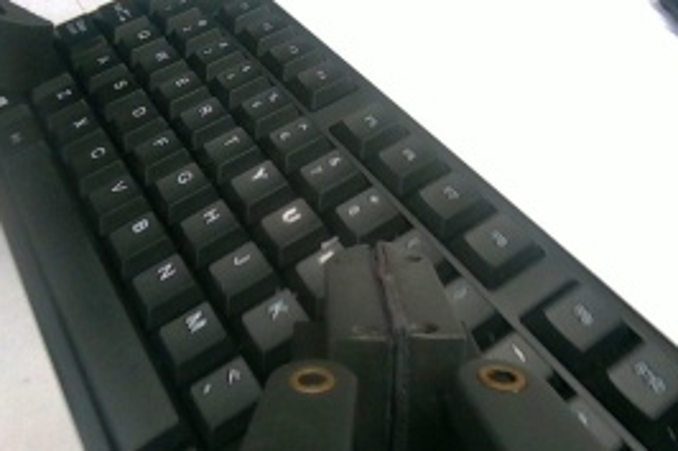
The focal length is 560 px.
Prompt: The space bar stays where it is. Does the keyboard near (x=210, y=159) need to move up or down in the image to get there?
Response: Down.

Prompt: Would the space bar turn out narrow enough for fingers spreading to 40 millimetres?
Response: Yes.

